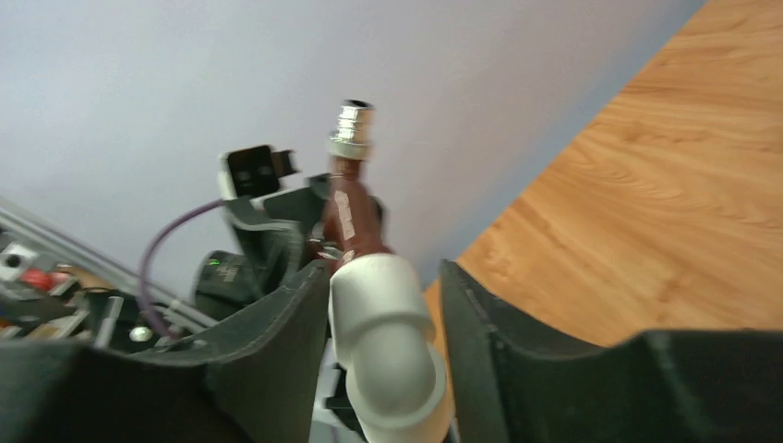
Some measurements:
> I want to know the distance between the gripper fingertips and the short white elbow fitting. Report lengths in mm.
36 millimetres
